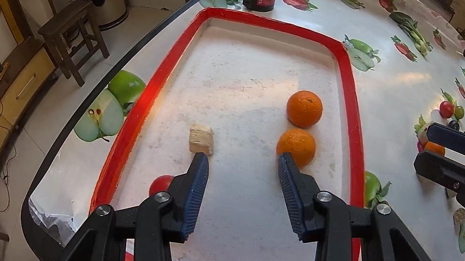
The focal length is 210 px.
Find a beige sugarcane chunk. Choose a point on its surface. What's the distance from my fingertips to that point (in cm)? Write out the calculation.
Where the fingertips would meet: pixel (242, 158), depth: about 13.1 cm
Beige sugarcane chunk: pixel (202, 136), depth: about 16.0 cm
Forward = object depth - fingertip depth = 16.0 - 13.1 = 2.9 cm
Right of the fingertips: about -3.2 cm
Down from the fingertips: about -0.9 cm
Distance = sqrt(forward^2 + right^2 + down^2) = sqrt(2.9^2 + (-3.2)^2 + (-0.9)^2) = 4.4 cm
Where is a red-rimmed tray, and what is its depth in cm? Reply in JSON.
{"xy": [218, 31], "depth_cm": 28.0}
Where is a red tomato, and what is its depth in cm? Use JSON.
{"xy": [161, 184], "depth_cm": 12.9}
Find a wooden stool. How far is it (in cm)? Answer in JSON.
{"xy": [77, 10], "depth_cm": 88.1}
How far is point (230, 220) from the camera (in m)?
0.144
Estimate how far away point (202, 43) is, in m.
0.260
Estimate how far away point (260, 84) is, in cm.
22.8
